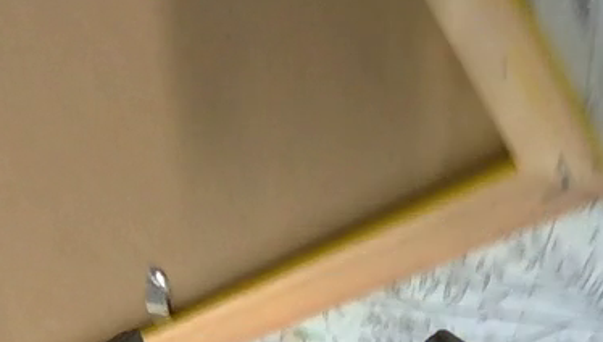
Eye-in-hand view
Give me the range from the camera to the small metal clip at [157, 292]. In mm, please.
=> 229 mm, roughly.
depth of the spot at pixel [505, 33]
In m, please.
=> I'd say 0.159 m.
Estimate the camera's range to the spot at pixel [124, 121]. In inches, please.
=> Approximately 8.2 in.
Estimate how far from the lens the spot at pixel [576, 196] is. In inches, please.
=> Roughly 6.8 in.
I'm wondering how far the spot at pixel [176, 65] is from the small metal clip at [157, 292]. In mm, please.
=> About 78 mm.
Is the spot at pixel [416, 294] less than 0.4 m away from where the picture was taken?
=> Yes.
